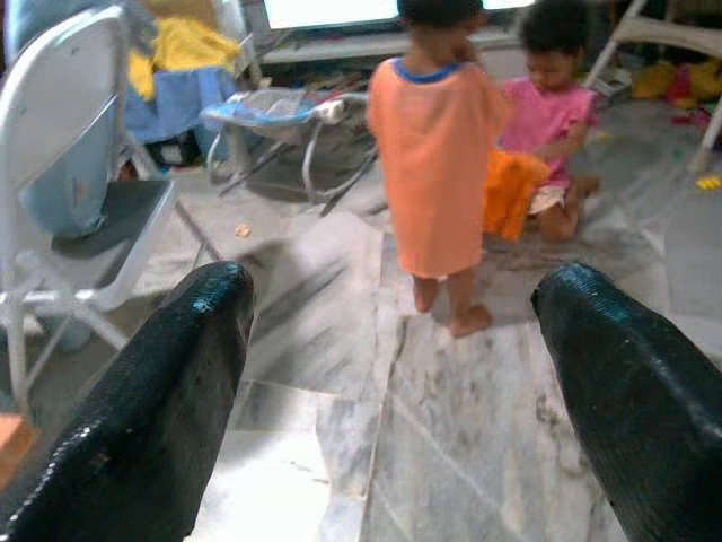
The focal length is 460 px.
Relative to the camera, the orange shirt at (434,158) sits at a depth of 0.812 m.
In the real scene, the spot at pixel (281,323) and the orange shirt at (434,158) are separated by 0.596 m, point to point.
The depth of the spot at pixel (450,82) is 0.736 m.
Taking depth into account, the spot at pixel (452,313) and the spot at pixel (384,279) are 0.248 m apart.
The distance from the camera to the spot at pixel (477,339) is 1.063 m.
